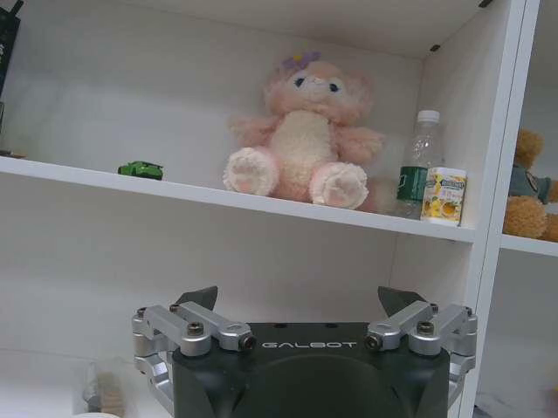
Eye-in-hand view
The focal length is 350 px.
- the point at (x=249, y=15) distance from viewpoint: 24.1 in.
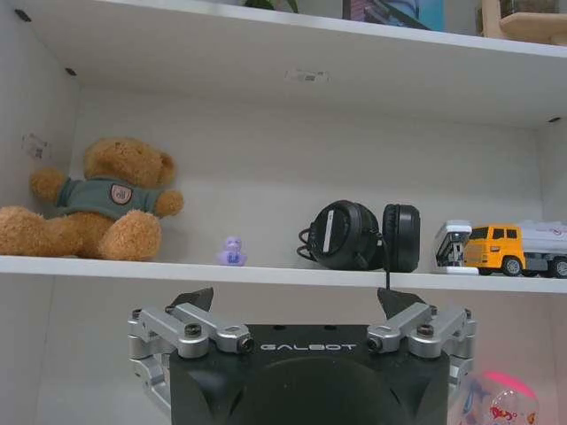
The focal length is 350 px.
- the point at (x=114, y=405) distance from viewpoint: 23.0 in.
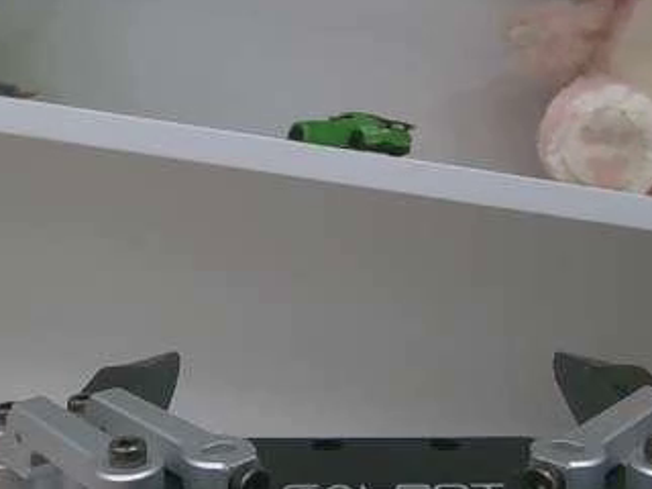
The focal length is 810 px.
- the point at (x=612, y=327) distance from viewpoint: 27.0 in.
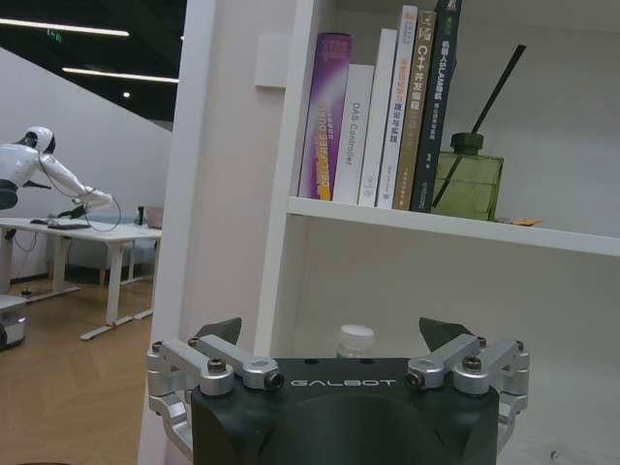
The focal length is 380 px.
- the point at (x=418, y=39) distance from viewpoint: 17.3 in.
